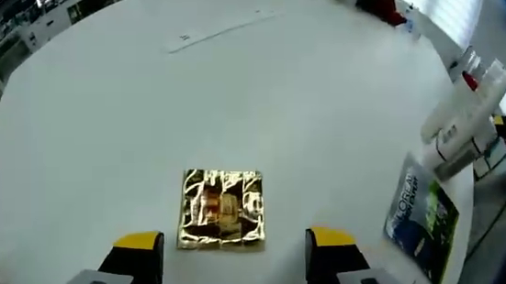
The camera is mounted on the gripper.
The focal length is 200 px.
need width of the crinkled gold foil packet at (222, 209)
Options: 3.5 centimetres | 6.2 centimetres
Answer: 6.2 centimetres
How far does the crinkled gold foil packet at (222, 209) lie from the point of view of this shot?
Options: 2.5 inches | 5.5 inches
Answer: 5.5 inches
